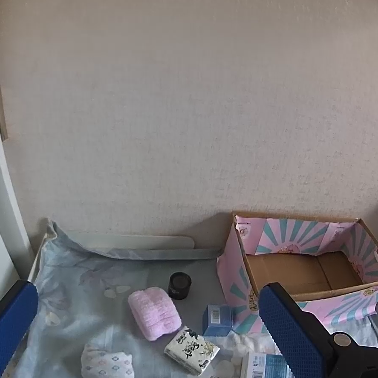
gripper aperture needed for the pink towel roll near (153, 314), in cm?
To grasp the pink towel roll near (153, 314), the gripper must open about 6.5 centimetres.
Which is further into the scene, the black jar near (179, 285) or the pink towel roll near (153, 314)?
Of the black jar near (179, 285) and the pink towel roll near (153, 314), the more remote from the camera is the black jar.
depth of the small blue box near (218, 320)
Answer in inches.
Measured from the camera, the small blue box near (218, 320) is 14.7 inches away.
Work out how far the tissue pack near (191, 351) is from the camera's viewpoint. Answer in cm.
The tissue pack near (191, 351) appears at a camera distance of 34.9 centimetres.
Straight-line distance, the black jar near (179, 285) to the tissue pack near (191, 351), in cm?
A string stretched from the black jar near (179, 285) to the tissue pack near (191, 351) would measure 12.0 centimetres.
